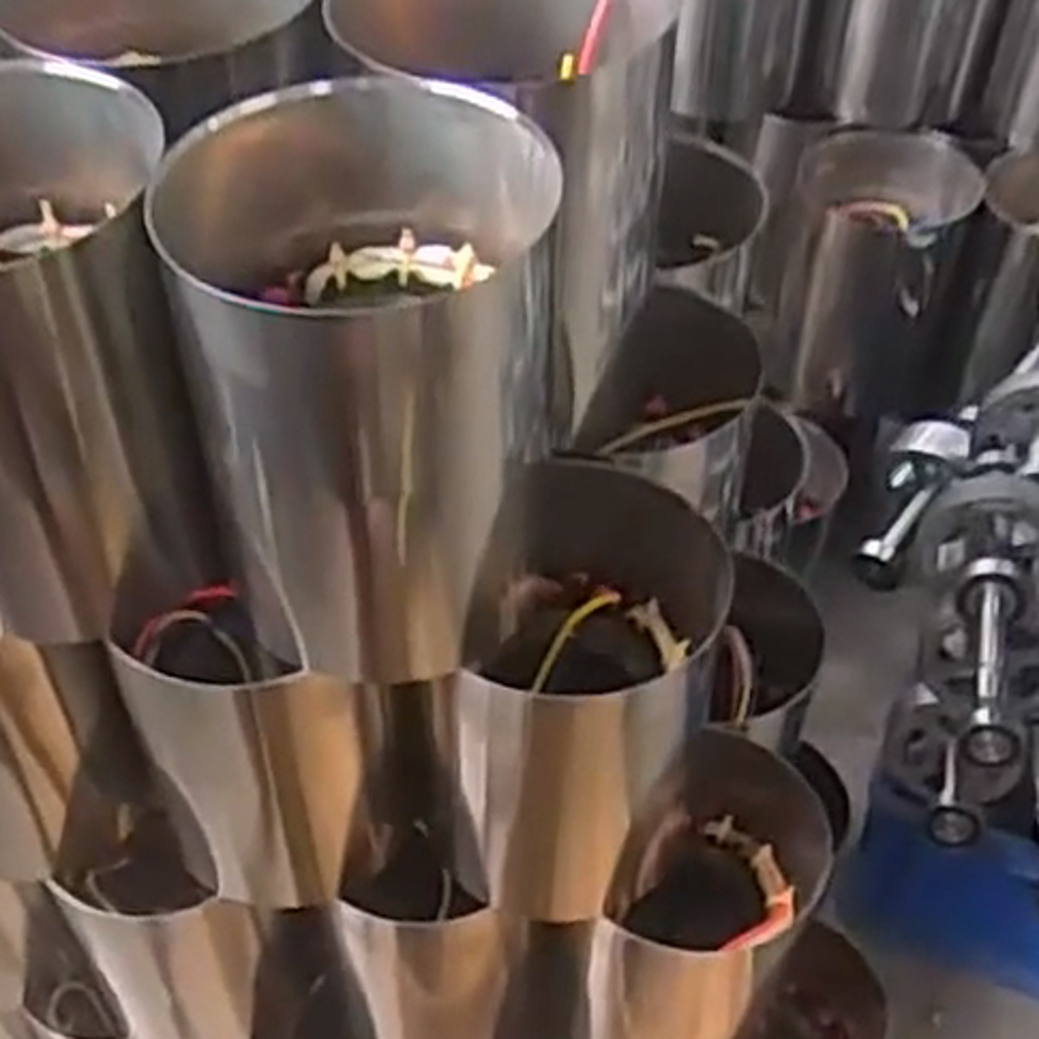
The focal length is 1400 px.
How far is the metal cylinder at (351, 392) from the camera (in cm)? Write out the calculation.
Opposite edges: (359, 77), (359, 684)
Physical span ≈ 21.4 cm
Apparent span = 684 - 77 = 607 px
Depth = focal length * physical span / apparent span = 1400 * 21.4 / 607 = 49.4 cm
